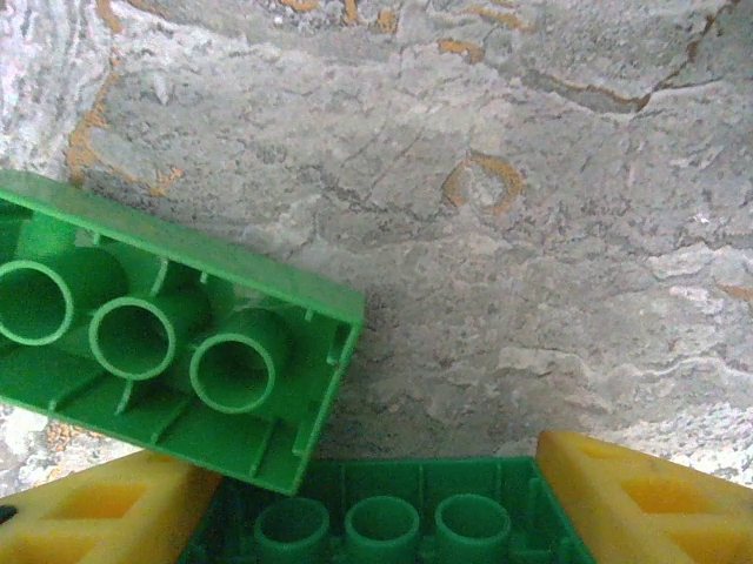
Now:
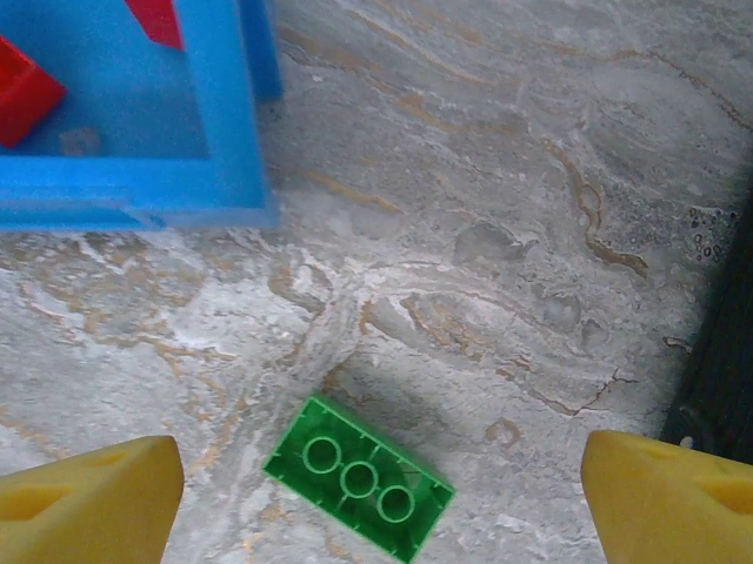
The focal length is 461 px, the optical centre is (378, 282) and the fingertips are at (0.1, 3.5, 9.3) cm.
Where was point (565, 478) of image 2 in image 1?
[632, 252]
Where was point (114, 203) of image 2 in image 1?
out of view
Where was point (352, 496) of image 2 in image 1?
[132, 377]
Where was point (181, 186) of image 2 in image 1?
out of view
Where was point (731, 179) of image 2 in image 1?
out of view
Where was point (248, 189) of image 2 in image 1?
out of view
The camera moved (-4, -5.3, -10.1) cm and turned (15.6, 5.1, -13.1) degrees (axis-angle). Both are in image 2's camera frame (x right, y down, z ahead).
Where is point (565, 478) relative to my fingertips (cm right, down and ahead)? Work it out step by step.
Same point in image 1: (632, 252)
Lens distortion: small
With the camera's turn undone = (632, 252) rotated by (-15.6, -5.1, 13.1) degrees = (575, 431)
Shift in y = 431 - 478 = -47 px
Pixels from centre = 431 - 282 = 149 px
Depth = (focal length × move down - pixels from centre × move ahead) / shift = (461 × (-5.3) - 149 × (-10.1)) / (-47) = (-2443.3 - (-1504.9)) / (-47) = -938.4 / (-47) = 20.0 cm
Right of the camera = (x - centre x) × depth / focal length = (565 - 378) × 20.0 / 461 = 8.1 cm
Down from the camera = (y - centre y) × depth / focal length = (478 - 282) × 20.0 / 461 = 8.5 cm
From the fingertips = (right, down, depth) - fingertips = (8.1, 8.5, 20.0) - (0.1, 3.5, 9.3) = (8.0, 5.0, 10.7) cm
Would closing now pinch that exact spot? no
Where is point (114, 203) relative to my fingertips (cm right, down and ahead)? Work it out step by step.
Same point in image 1: out of view, so can't triangulate
Estimated depth ≈ 13.2 cm
Right of the camera = (x - centre x) × depth / focal length = (114 - 378) × 13.2 / 461 = -7.6 cm
Down from the camera = (y - centre y) × depth / focal length = (203 - 282) × 13.2 / 461 = -2.3 cm
From the fingertips = (right, down, depth) - fingertips = (-7.6, -2.3, 13.2) - (0.1, 3.5, 9.3) = (-7.7, -5.8, 3.9) cm
Would closing now pinch that exact spot? no
